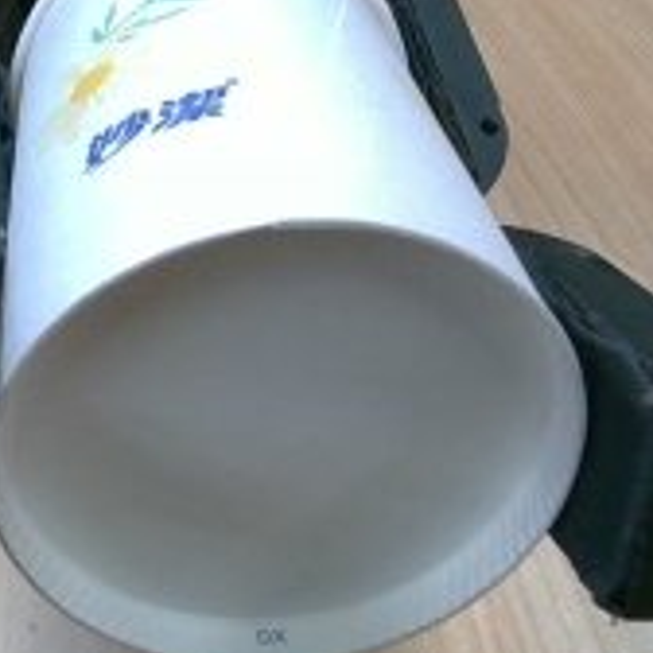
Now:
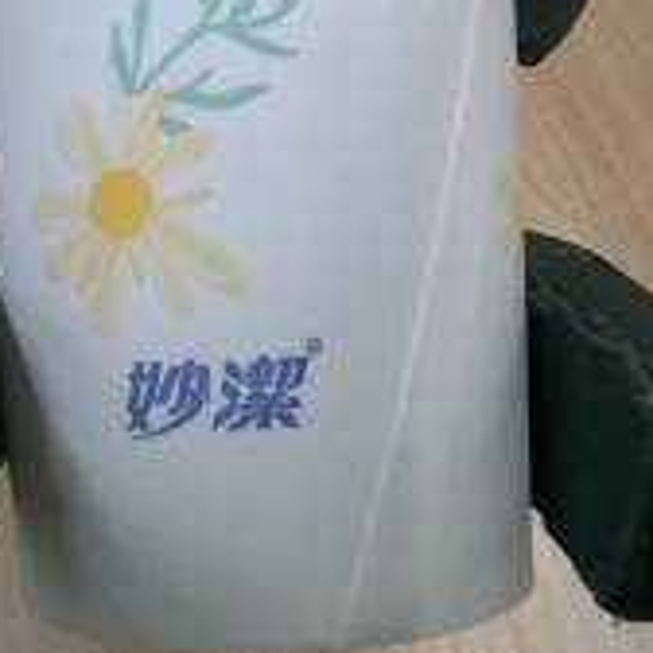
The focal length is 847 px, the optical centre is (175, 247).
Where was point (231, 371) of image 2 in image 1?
moved
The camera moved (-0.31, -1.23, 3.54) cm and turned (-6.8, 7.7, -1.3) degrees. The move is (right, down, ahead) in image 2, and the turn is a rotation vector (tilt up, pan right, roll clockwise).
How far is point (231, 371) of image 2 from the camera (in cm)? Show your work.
Same point in image 1: it moved, so can't triangulate
Depth ≈ 6.9 cm
